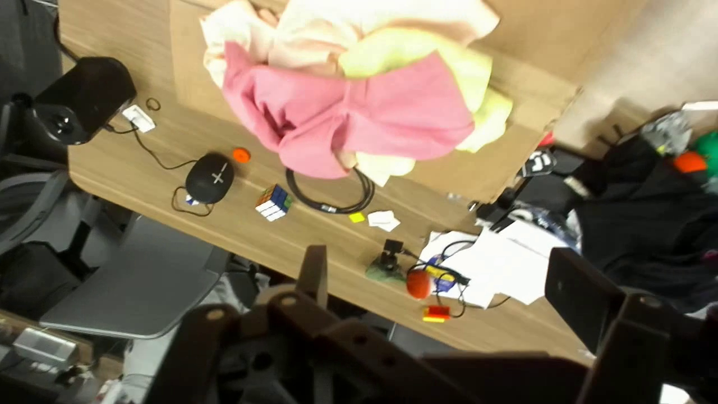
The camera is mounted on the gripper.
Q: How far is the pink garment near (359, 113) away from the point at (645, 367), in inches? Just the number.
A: 13.6
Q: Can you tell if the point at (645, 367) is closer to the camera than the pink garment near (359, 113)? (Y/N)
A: Y
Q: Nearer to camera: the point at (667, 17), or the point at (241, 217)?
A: point at (667, 17)
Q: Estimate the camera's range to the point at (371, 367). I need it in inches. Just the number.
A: 3.3
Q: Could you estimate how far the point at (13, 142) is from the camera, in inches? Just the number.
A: 81.5
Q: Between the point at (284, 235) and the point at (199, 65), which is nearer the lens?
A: point at (199, 65)
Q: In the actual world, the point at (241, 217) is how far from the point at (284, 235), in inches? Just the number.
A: 5.0
